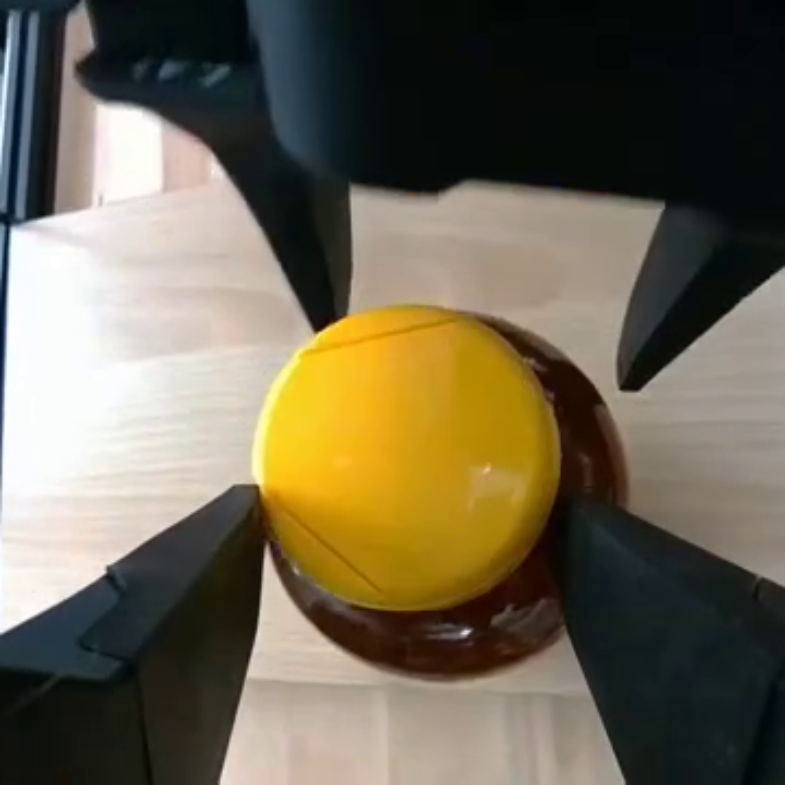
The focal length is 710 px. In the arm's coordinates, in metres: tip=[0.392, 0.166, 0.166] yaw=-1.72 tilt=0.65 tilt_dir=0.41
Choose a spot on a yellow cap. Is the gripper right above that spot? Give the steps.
Yellow cap: at (406, 439)
Going straight down, the gripper lands at: (420, 521)
Error right in the picture ≈ 0.003 m
Error up in the picture ≈ 0.011 m
Picture right, in the arm's axes = (cos(yaw), sin(yaw)) = (cos(-1.72), sin(-1.72)) = (-0.149, -0.989)
Picture up, in the arm's axes = (-sin(yaw), cos(yaw)) = (0.989, -0.149)
Move = error right × picture right + error up × picture up = 0.003 × (-0.149, -0.989) + 0.011 × (0.989, -0.149) = (0.010, -0.005) m
Goal = tip + move = (0.392, 0.166) + (0.010, -0.005) = (0.402, 0.161) m
Length of the move = √(0.010² + (-0.005)²) = 0.011 m
Lined up (within 0.02 m)? 0.011 < 0.02, so yes
